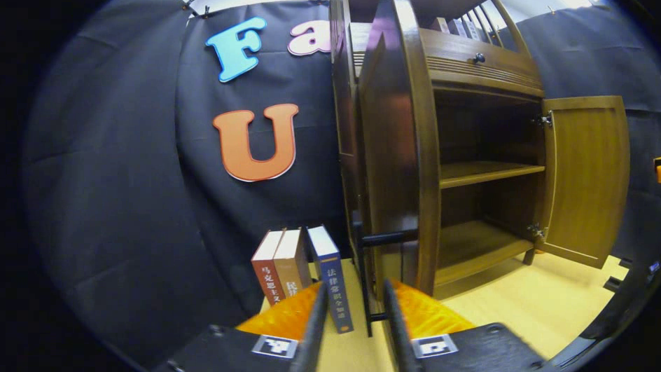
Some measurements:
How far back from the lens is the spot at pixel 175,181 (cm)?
62.8 cm
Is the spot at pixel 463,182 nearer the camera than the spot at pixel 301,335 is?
No
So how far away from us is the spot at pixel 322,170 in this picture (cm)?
83.9 cm
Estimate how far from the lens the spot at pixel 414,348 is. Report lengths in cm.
6.3 cm
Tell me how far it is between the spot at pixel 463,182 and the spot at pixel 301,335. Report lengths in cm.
42.5 cm
